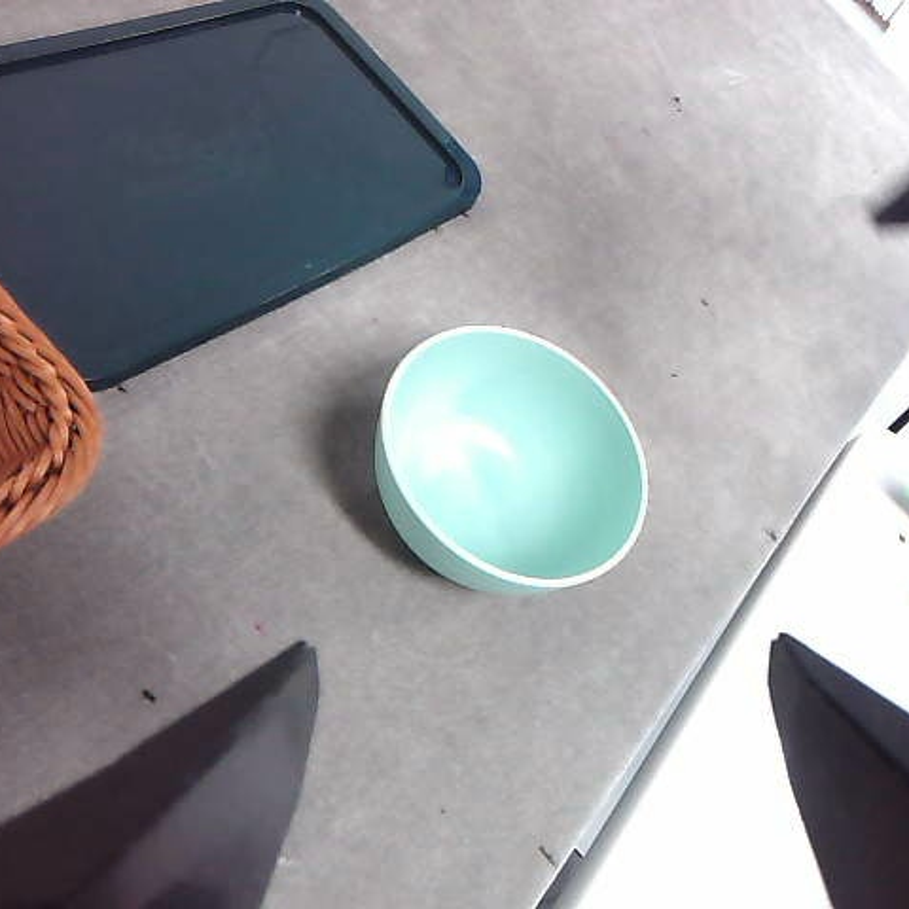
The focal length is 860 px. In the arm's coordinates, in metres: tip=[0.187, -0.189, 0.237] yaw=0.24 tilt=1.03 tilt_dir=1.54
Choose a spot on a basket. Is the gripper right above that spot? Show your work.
Basket: at (12, 417)
Spot straight below the gripper: (283, 896)
Gap right in the image ≈ -0.115 m
Gap up in the image ≈ 0.121 m
Image right, in the arm's axes = (cos(yaw), sin(yaw)) = (cos(0.24), sin(0.24)) = (0.971, 0.238)
Image up, in the arm's axes = (-sin(yaw), cos(yaw)) = (-0.238, 0.971)
Move = gap right × image right + gap up × image up = -0.115 × (0.971, 0.238) + 0.121 × (-0.238, 0.971) = (-0.140, 0.090) m
New position = tip + move = (0.187, -0.189) + (-0.140, 0.090) = (0.047, -0.099) m
Length of the move = √((-0.140)² + 0.090²) = 0.166 m
Lined up (within 0.02 m)? 0.166 ≥ 0.02, so no
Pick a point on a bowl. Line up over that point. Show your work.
Bowl: at (508, 453)
Spot straight below the gripper: (283, 896)
Gap right in the image ≈ 0.071 m
Gap up in the image ≈ 0.194 m
Image right, in the arm's axes = (cos(yaw), sin(yaw)) = (cos(0.24), sin(0.24)) = (0.971, 0.238)
Image up, in the arm's axes = (-sin(yaw), cos(yaw)) = (-0.238, 0.971)
Move = gap right × image right + gap up × image up = 0.071 × (0.971, 0.238) + 0.194 × (-0.238, 0.971) = (0.023, 0.205) m
New position = tip + move = (0.187, -0.189) + (0.023, 0.205) = (0.210, 0.016) m
Length of the move = √(0.023² + 0.205²) = 0.206 m
Lined up before moving (within 0.02 m)? 0.206 ≥ 0.02, so no
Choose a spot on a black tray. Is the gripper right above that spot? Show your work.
Black tray: at (167, 175)
Spot straight below the gripper: (283, 896)
Gap right in the image ≈ -0.106 m
Gap up in the image ≈ 0.287 m
Image right, in the arm's axes = (cos(yaw), sin(yaw)) = (cos(0.24), sin(0.24)) = (0.971, 0.238)
Image up, in the arm's axes = (-sin(yaw), cos(yaw)) = (-0.238, 0.971)
Move = gap right × image right + gap up × image up = -0.106 × (0.971, 0.238) + 0.287 × (-0.238, 0.971) = (-0.171, 0.253) m
New position = tip + move = (0.187, -0.189) + (-0.171, 0.253) = (0.016, 0.064) m
Length of the move = √((-0.171)² + 0.253²) = 0.305 m
Lined up (within 0.02 m)? 0.305 ≥ 0.02, so no
